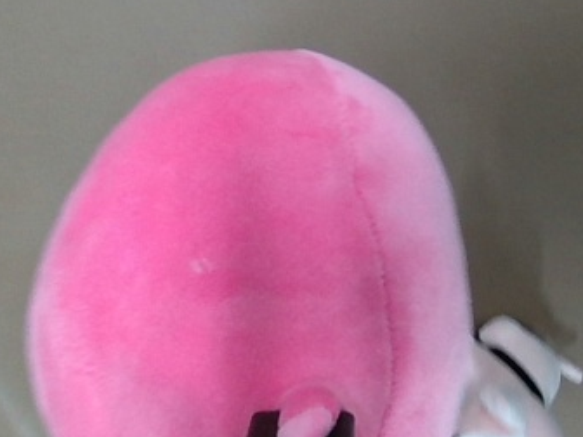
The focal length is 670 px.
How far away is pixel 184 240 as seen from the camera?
0.576 ft

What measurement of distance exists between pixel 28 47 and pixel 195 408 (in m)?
0.425

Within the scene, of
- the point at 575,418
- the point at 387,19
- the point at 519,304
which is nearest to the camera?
the point at 387,19

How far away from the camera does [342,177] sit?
17.0 centimetres

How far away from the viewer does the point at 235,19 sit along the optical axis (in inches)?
19.90

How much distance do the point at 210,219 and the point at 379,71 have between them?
37.9 centimetres

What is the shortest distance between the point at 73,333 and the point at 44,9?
1.300 feet

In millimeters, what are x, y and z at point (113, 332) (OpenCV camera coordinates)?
(-43, 28, 169)

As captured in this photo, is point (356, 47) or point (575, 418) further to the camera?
point (575, 418)

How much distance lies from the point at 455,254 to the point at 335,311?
36 millimetres

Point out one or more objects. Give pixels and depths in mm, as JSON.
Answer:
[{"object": "puppy", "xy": [523, 436], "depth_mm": 506}, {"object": "toy", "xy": [255, 290], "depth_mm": 169}]

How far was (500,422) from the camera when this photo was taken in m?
0.509

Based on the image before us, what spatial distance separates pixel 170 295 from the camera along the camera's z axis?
0.563 feet

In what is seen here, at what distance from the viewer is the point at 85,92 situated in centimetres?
52.6

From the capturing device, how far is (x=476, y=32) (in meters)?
0.514

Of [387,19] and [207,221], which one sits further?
[387,19]

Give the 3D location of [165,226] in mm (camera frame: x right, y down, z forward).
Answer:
(-32, 2, 177)

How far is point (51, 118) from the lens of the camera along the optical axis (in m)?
0.534
